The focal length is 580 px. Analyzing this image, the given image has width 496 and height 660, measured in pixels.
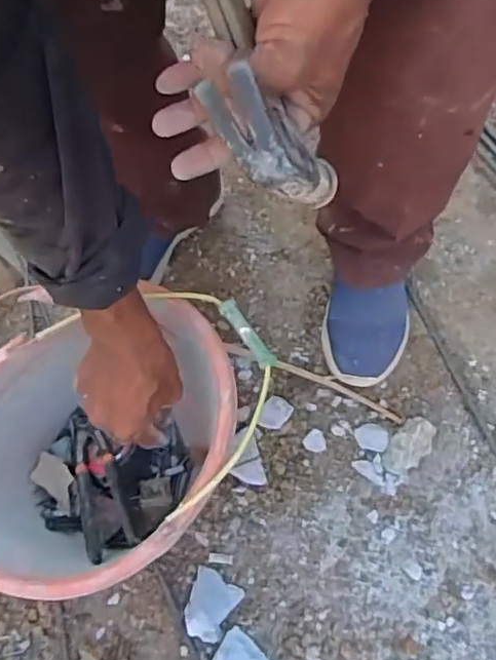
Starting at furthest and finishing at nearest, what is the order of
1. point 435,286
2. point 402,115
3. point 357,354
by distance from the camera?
point 435,286, point 357,354, point 402,115

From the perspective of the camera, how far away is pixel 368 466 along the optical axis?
2.374 feet

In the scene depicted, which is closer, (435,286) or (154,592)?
(154,592)

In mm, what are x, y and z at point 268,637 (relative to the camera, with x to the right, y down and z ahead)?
(22, 332, 627)

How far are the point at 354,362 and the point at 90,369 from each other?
0.345 meters

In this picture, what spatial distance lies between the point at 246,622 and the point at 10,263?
0.535 meters

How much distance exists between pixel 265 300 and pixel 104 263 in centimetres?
40.7

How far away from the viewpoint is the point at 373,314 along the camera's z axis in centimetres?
74.5

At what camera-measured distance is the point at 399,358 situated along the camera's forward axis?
766 mm

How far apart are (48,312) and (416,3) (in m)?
0.596

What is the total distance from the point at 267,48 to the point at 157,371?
0.297 metres

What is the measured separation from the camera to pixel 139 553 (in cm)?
48.5

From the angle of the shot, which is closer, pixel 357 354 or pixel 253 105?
pixel 253 105

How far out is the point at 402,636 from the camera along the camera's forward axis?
625 millimetres

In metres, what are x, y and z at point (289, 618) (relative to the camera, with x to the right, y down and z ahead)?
(0.045, 0.316, 0.638)

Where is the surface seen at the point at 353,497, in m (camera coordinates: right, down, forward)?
(0.130, 0.206, 0.712)

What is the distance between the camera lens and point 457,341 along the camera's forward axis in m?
0.778

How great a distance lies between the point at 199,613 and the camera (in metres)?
0.610

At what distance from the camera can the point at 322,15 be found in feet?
0.990

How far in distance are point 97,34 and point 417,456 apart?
56.0 cm

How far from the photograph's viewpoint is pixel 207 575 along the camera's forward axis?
2.158 feet

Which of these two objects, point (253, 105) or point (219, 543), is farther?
point (219, 543)

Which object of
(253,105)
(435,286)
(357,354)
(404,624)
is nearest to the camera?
(253,105)
